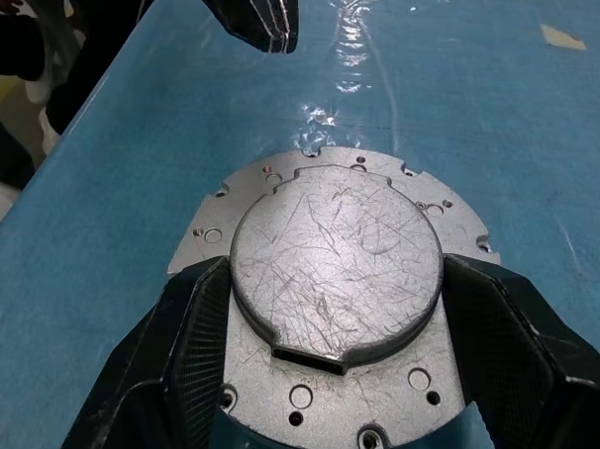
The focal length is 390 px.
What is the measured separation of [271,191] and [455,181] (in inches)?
3.91

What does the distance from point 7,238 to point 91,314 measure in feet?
0.18

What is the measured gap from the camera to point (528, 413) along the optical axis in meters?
0.07

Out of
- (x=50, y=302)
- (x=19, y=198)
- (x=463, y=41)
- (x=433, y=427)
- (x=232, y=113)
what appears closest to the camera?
(x=433, y=427)

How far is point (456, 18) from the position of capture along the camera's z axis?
273 millimetres

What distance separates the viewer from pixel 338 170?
0.12 meters

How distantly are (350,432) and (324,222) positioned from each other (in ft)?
0.17

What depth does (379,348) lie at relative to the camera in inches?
3.36

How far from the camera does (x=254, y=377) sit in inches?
3.35

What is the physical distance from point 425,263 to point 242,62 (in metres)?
0.19

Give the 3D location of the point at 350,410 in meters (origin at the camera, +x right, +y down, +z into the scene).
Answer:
(0.011, 0.039, 0.081)

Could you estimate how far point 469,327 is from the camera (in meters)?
0.09

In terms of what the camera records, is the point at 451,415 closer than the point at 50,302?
Yes

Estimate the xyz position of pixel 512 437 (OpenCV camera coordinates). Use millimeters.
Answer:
(37, 37, 68)

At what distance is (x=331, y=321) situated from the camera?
0.289 ft

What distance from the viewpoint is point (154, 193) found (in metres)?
0.17

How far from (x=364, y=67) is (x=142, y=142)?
13.5cm

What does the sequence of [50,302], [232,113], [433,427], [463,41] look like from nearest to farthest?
[433,427], [50,302], [232,113], [463,41]

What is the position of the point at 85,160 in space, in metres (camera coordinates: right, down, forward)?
(-0.104, -0.031, 0.188)

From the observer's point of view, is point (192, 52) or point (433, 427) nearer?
point (433, 427)

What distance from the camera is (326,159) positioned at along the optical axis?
0.425ft
